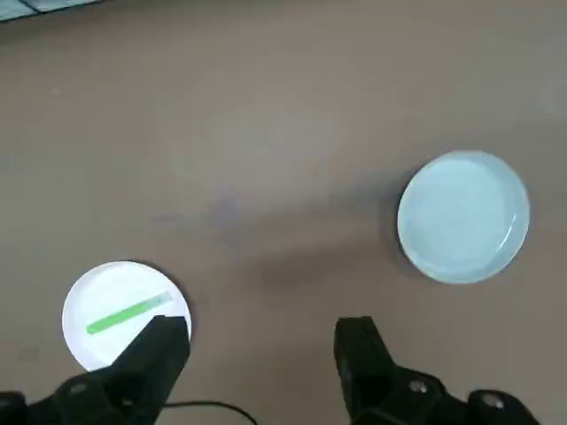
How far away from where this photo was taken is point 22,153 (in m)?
0.478

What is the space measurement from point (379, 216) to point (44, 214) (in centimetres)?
47.9

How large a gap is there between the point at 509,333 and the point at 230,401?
1.405 ft

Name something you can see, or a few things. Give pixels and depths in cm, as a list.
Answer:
- blue plate (462,218): 48.2 cm
- green marker (129,313): 49.7 cm

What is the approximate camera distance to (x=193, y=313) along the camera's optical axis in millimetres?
500

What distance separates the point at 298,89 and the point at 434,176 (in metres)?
0.224

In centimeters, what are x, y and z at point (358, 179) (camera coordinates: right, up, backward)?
(10.1, 5.2, -48.2)

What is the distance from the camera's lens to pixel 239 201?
1.590 ft

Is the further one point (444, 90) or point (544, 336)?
point (544, 336)

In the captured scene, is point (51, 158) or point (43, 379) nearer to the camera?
point (51, 158)

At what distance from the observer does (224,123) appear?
1.555ft

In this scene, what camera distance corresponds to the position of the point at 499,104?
47.2 centimetres

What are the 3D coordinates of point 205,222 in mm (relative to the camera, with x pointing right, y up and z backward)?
(-115, -9, -488)

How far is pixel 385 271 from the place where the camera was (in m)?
0.494

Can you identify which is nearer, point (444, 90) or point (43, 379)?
point (444, 90)

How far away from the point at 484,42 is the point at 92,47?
53.5 cm

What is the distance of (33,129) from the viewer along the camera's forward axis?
1.558ft

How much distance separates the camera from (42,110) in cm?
47.2
